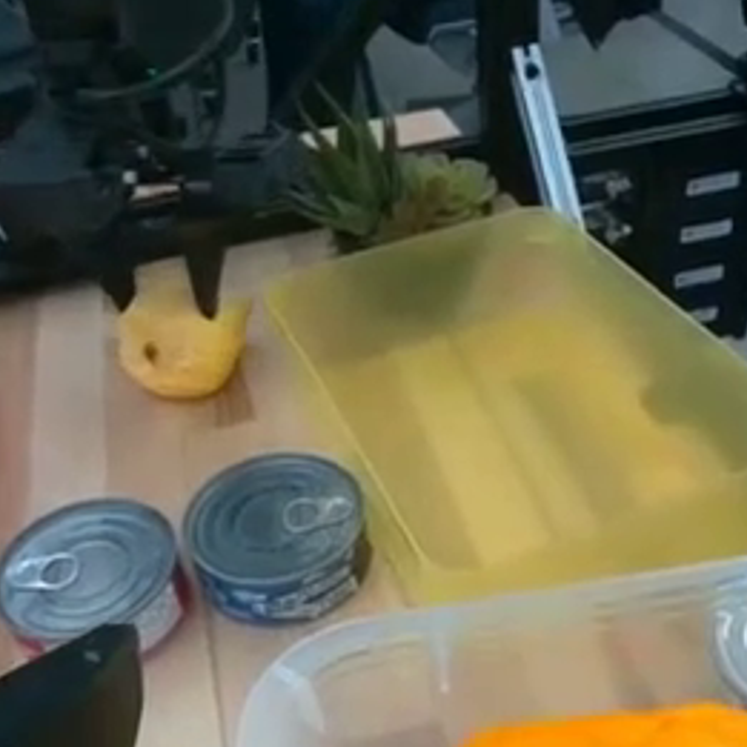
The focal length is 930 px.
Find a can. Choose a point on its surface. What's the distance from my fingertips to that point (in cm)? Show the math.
Where the fingertips would meet: at (475, 663), depth ≈ 11.0 cm
Can: at (279, 545), depth ≈ 42.4 cm
Forward = object depth - fingertip depth = 42.4 - 11.0 = 31.4 cm
Right of the fingertips ≈ -6.1 cm
Down from the fingertips ≈ 0.1 cm
Straight-line distance = √(forward² + right² + down²) = √(31.4² + (-6.1)² + 0.1²) = 32.0 cm
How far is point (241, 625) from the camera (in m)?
0.43
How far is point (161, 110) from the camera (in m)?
0.44
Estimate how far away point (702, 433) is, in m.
0.48
